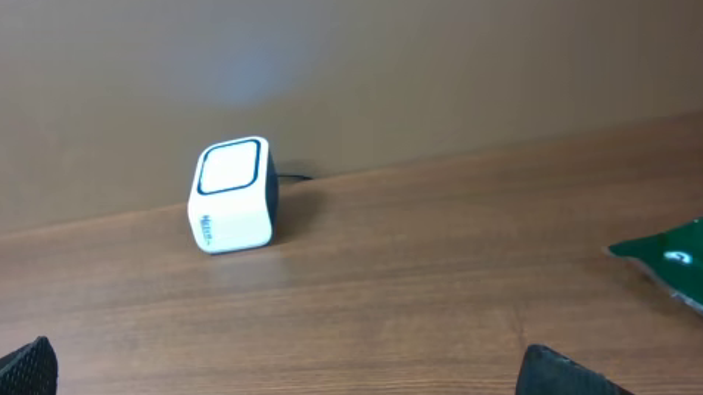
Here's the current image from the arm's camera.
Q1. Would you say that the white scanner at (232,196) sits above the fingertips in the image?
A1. Yes.

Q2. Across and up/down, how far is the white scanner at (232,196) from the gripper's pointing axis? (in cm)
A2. Left: 6.1 centimeters, then down: 14.4 centimeters.

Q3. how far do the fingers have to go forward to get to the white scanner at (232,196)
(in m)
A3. 0.387 meters.

